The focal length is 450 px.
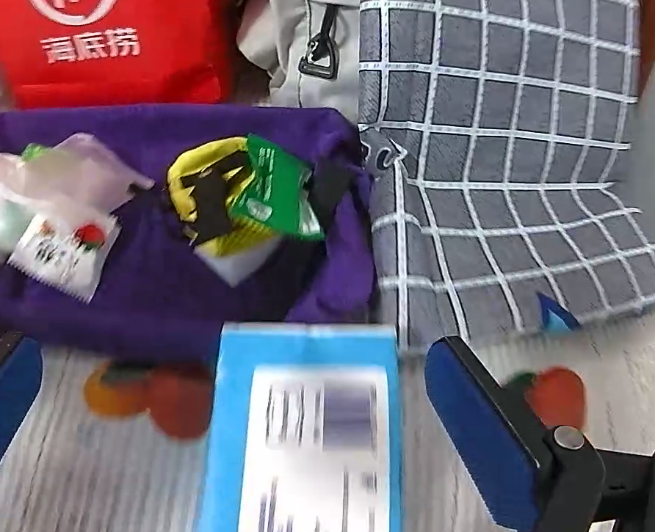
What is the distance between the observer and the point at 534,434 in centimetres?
7.9

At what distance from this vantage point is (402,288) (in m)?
0.272

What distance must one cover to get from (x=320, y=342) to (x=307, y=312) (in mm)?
52

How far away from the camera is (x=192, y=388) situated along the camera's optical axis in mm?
257

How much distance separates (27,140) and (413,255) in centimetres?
35.2

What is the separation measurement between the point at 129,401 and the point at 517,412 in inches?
9.06

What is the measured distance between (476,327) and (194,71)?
302mm

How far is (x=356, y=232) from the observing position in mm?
294

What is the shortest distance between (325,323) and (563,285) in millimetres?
172

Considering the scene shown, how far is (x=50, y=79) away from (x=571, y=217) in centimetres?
48.6

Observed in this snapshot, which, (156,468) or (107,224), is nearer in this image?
(156,468)

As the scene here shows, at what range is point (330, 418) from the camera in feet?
0.648

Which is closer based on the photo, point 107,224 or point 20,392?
point 20,392

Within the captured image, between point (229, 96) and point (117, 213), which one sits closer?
point (117, 213)

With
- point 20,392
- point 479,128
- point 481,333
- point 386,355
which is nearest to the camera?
point 20,392

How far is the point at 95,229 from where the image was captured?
0.282 meters

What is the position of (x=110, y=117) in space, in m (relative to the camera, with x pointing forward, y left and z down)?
(0.347, 0.188, -0.129)

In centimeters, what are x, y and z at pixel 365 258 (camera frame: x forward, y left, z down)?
(28.4, -2.4, -0.4)

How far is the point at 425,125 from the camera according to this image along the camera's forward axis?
0.310 m

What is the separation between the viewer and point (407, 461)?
24.2 centimetres

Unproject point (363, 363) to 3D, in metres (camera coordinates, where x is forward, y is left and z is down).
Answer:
(0.213, -0.018, 0.047)

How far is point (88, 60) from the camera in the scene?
328 millimetres

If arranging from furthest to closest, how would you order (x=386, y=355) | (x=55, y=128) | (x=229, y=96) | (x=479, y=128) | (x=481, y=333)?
(x=229, y=96), (x=55, y=128), (x=479, y=128), (x=481, y=333), (x=386, y=355)
